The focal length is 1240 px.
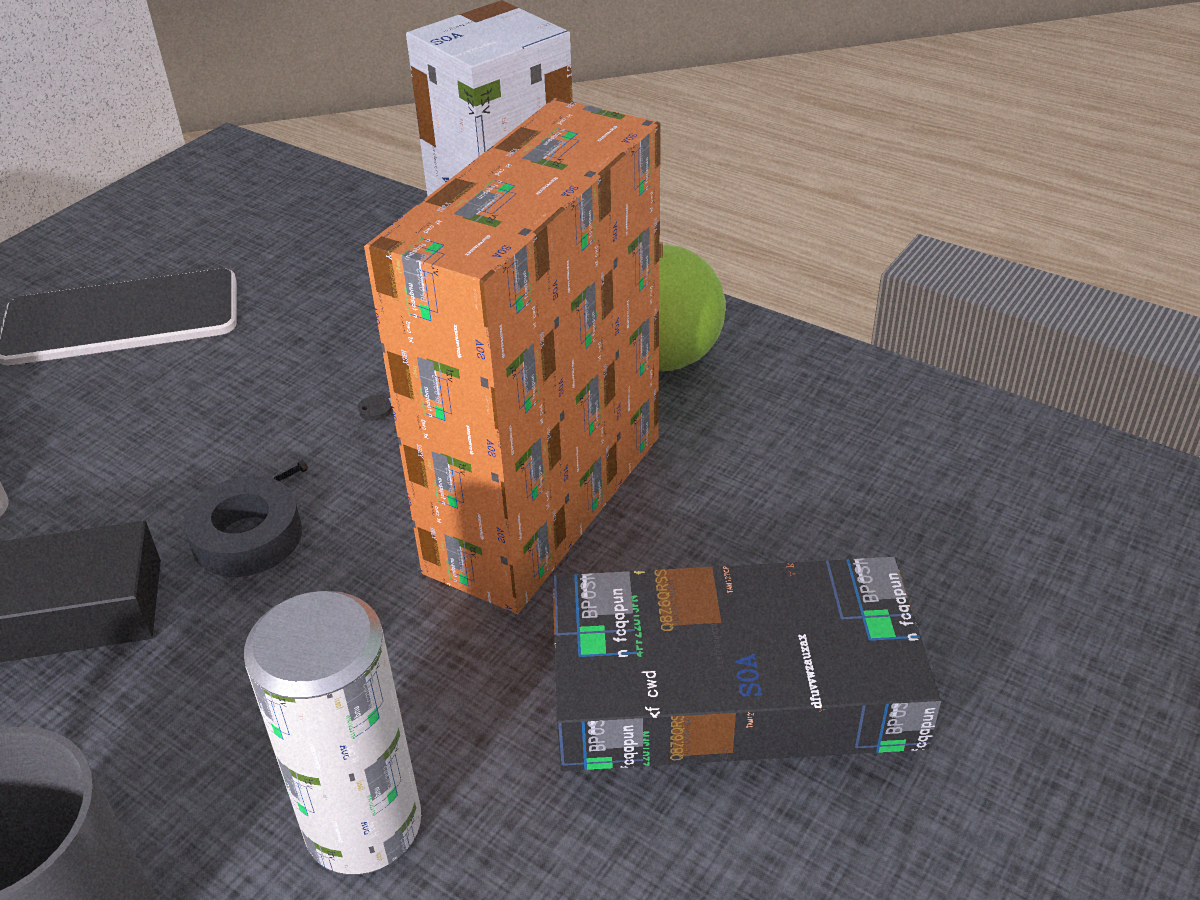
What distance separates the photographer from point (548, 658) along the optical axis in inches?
25.06

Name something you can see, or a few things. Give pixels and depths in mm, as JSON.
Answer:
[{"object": "bolt", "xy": [292, 471], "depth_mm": 743}, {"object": "box", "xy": [739, 664], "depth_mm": 581}]

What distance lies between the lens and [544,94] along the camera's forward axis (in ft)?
2.539

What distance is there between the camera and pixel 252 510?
716 millimetres

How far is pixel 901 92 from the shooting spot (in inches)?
118.88

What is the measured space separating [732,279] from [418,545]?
1838mm

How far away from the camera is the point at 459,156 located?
0.784 m

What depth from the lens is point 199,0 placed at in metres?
2.771

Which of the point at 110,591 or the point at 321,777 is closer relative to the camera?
the point at 321,777

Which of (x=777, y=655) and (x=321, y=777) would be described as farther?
(x=777, y=655)

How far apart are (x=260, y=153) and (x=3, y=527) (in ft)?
1.481

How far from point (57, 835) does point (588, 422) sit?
0.317 metres

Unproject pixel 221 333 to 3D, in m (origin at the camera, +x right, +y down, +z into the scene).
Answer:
(-0.261, -0.080, 0.855)

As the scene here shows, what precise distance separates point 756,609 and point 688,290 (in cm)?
23.7

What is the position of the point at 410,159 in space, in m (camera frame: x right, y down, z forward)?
(-0.432, -0.663, 2.828)

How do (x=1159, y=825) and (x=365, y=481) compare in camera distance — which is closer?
(x=1159, y=825)

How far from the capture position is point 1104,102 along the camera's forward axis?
2.953m

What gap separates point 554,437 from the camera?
0.629 metres
